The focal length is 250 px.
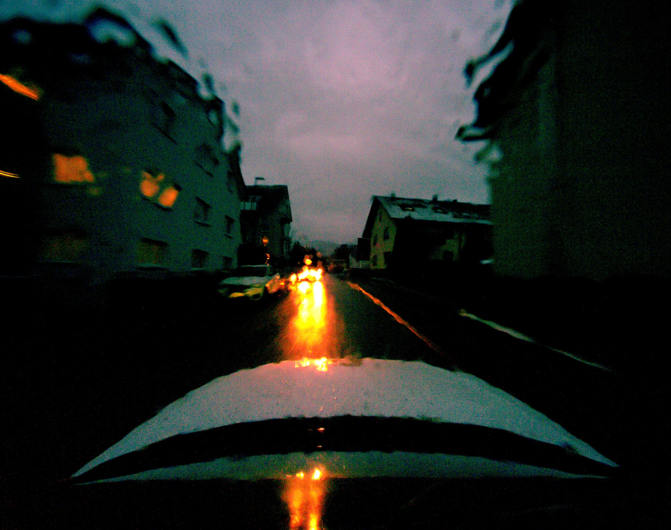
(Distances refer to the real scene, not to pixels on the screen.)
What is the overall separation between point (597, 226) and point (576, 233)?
44cm

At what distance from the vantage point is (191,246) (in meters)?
12.2

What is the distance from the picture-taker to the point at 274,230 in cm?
3577

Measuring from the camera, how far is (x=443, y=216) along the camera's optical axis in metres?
29.3

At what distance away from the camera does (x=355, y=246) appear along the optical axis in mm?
72431

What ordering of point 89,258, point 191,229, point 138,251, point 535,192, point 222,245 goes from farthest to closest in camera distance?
1. point 222,245
2. point 191,229
3. point 138,251
4. point 89,258
5. point 535,192

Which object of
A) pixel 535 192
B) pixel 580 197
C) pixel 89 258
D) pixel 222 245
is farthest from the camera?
pixel 222 245

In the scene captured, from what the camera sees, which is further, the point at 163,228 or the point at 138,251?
the point at 163,228

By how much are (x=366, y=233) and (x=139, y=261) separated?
31.4 m

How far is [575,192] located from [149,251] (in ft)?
43.1

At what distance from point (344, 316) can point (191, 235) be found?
29.9 ft

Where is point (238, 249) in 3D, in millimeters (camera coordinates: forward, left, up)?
(18054, 7352, 1004)

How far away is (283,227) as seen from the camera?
39.9 m

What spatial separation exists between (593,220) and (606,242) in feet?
1.73

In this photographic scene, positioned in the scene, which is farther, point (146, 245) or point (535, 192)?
point (146, 245)

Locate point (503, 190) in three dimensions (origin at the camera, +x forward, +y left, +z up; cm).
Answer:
(796, -519, 229)

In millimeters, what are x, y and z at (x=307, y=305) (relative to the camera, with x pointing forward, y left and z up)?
(9700, 1280, -1612)

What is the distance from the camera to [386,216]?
1207 inches

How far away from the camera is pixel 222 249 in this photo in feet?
51.1

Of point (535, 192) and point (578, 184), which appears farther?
point (535, 192)

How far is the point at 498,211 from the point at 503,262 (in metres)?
1.66

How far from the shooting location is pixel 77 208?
316 inches

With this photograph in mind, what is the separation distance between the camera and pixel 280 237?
38.7 meters
